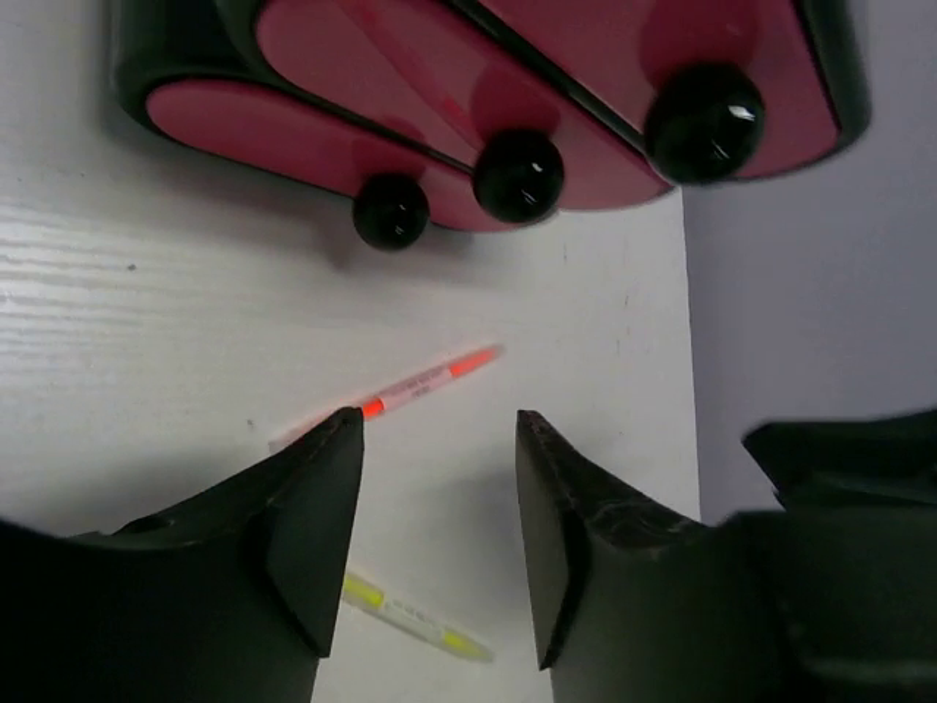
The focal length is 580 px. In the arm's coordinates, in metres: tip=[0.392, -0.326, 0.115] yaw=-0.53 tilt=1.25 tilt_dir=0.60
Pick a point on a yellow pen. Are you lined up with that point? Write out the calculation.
Yellow pen: pixel (359, 592)
Going straight down, the gripper lands at: (230, 426)
Error right in the picture ~ 0.065 m
Error up in the picture ~ -0.071 m
Picture right, in the arm's axes = (cos(yaw), sin(yaw)) = (cos(-0.53), sin(-0.53)) = (0.863, -0.506)
Picture up, in the arm's axes = (-sin(yaw), cos(yaw)) = (0.506, 0.863)
Move = error right * picture right + error up * picture up = 0.065 * (0.863, -0.506) + (-0.071) * (0.506, 0.863) = (0.020, -0.094) m
Goal = tip + move = (0.392, -0.326) + (0.020, -0.094) = (0.412, -0.420) m
Distance to move = sqrt(0.020**2 + (-0.094)**2) = 0.096 m
Lined up (within 0.02 m)? 0.096 >= 0.02, so no
